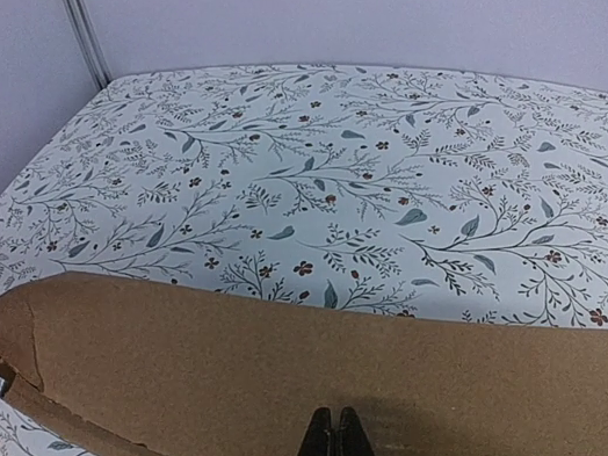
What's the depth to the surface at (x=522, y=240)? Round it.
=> 35 cm
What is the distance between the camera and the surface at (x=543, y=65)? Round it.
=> 53 cm
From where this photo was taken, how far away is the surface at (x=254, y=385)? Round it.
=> 11 cm
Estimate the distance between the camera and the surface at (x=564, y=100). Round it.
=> 51 cm
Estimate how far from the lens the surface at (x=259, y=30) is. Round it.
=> 64 cm
